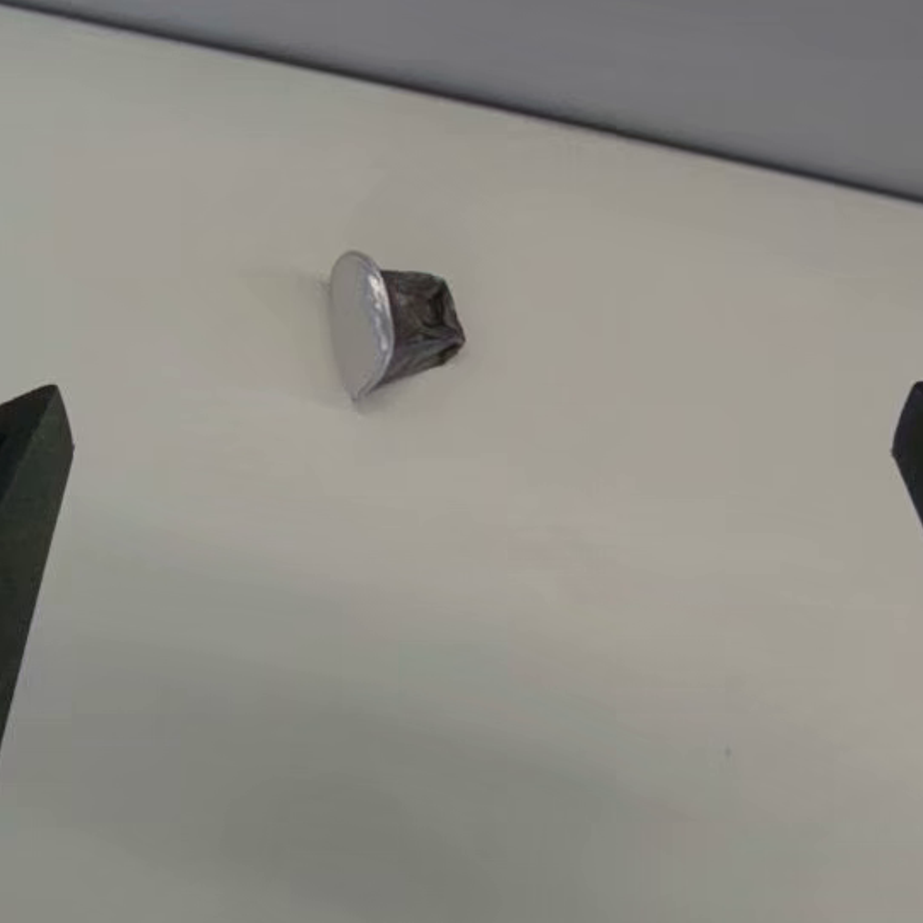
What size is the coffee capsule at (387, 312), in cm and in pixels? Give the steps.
True span ≈ 3.1 cm
Opposite edges: (367, 255), (410, 377)
Apparent span = √((410 − 367)² + (377 − 255)²) = 129 px
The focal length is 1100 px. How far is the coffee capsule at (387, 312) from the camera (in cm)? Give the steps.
Distance from the camera = focal length × true span ÷ apparent span = 1100 × 3.1 ÷ 129 = 26.4 cm
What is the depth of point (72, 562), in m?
0.281
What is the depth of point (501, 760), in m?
0.269
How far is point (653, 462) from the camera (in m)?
0.281
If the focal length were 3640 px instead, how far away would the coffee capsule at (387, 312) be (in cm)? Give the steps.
Distance from the camera = focal length × true span ÷ apparent span = 3640 × 3.1 ÷ 129 = 87.5 cm
